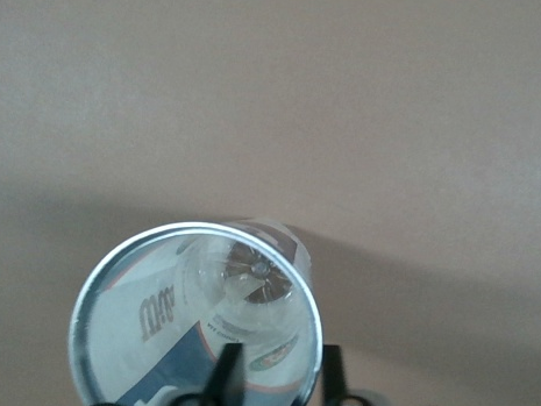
Depth reading at the point at (50,313)? Tell me briefly.
Close to 36.1 cm.
how far away is the point at (513,108) from the camera in this shot
Answer in a sentence.
It's 32.0 cm away.
Find the depth of the point at (47,265). Tell me briefly.
Maybe 36.0 cm.
Camera-to-point at (141,33) range? Tell me briefly.
Roughly 34.8 cm from the viewpoint.
